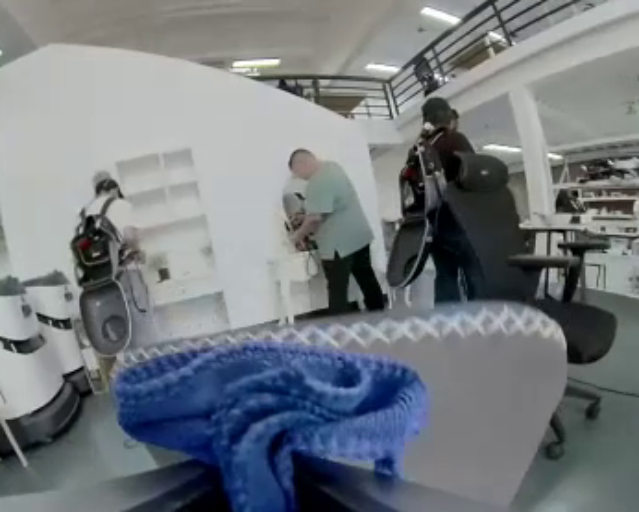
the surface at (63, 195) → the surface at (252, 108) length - 6.3 feet
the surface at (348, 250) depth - 7.2 feet
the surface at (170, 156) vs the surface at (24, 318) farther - the surface at (170, 156)
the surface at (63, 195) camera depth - 6.2 feet
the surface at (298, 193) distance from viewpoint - 8.7 feet
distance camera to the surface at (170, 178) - 7.5 feet
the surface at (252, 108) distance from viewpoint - 8.6 feet
